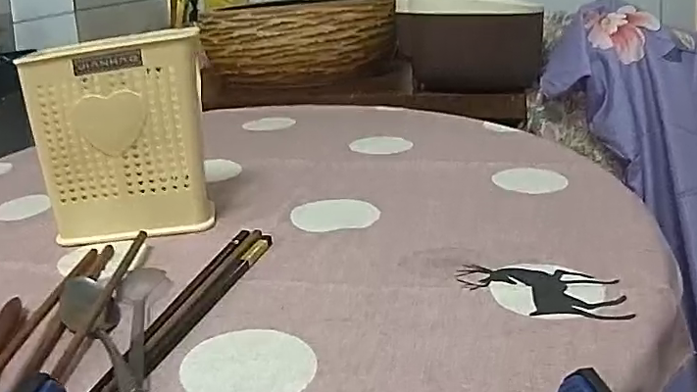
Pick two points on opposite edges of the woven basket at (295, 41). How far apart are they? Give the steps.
Real size ≈ 13.9 cm
Edge pixels: (296, 0), (302, 83)
Size in the image = √((302 - 296)² + (83 - 0)²) = 83 px
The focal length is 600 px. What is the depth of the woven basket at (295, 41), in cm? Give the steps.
Distance = focal length · real size / size in the image = 600 · 13.9 / 83 = 100.5 cm
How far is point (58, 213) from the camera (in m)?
0.46
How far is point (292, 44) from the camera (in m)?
0.96
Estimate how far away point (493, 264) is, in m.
0.39
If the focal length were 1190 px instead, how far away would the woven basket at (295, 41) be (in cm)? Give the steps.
Distance = focal length · real size / size in the image = 1190 · 13.9 / 83 = 199.3 cm
